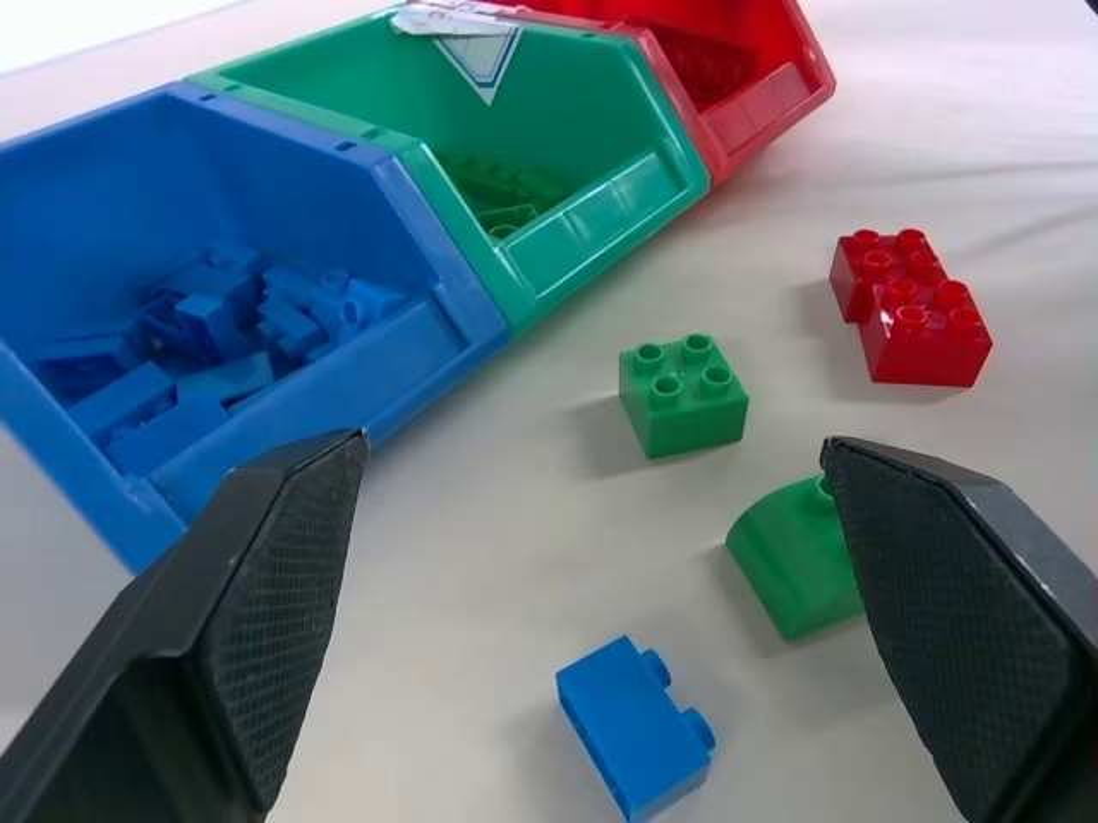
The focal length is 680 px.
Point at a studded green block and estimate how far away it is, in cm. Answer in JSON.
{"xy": [786, 544], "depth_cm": 16.7}
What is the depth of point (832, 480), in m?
0.100
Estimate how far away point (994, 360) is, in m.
0.220
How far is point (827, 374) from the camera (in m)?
0.225
